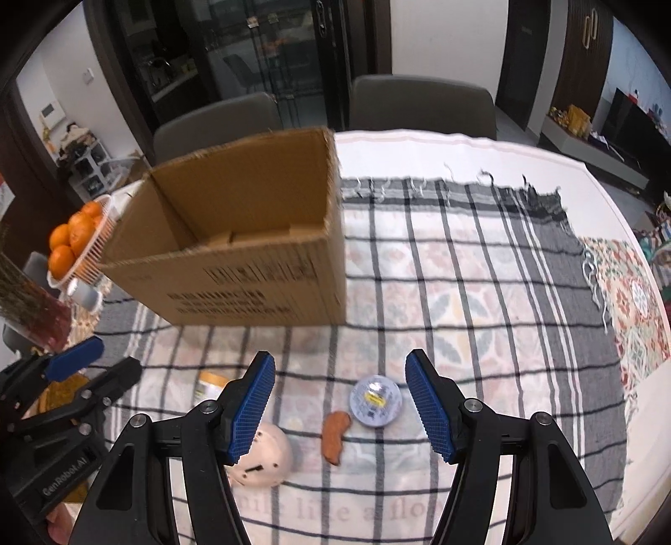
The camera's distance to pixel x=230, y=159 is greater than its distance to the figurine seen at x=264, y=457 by 0.051 meters.
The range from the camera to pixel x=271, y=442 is 0.197 meters.
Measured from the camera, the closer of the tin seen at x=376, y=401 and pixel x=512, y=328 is the tin seen at x=376, y=401.
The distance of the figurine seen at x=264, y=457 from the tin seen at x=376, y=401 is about 0.116 meters.
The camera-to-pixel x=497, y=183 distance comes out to 0.378 meters.
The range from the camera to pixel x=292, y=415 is 0.237 meters.
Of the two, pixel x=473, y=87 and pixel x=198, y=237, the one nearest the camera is pixel x=198, y=237.
